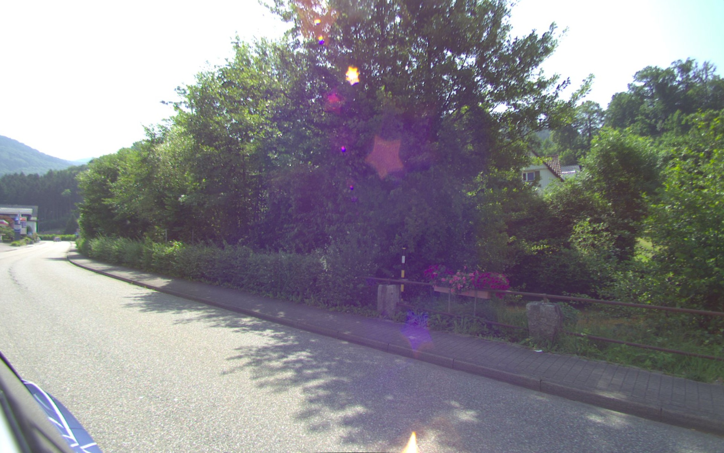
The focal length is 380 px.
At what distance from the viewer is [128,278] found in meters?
13.5

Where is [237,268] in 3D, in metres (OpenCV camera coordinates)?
(-3.22, 1.14, 10.19)

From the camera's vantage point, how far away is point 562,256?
17.1 m

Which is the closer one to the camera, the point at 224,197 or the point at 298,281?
the point at 298,281

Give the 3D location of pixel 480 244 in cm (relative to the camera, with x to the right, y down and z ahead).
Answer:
(287, 43, 871)

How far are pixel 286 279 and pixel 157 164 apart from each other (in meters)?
15.9

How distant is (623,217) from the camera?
17311 millimetres

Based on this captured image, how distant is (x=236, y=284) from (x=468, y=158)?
759cm

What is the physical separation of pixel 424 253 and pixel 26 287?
11.7 meters

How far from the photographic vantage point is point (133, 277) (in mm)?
13781

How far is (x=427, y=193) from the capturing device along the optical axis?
9113 millimetres

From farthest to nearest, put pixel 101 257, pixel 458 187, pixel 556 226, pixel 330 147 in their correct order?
pixel 101 257
pixel 556 226
pixel 330 147
pixel 458 187

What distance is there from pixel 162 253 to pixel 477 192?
1204 centimetres

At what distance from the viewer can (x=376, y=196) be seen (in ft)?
32.5

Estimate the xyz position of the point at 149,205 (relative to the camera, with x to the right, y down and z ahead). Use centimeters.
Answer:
(-1128, -102, 2053)

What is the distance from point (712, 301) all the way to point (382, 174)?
6204 millimetres

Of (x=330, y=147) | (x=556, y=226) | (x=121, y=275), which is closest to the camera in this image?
(x=330, y=147)

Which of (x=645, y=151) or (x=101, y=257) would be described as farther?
(x=101, y=257)

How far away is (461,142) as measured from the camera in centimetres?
837

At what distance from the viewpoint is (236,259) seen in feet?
34.7

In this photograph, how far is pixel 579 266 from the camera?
639 inches

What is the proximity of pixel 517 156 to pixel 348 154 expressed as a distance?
5.11 meters

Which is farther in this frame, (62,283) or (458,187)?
(62,283)
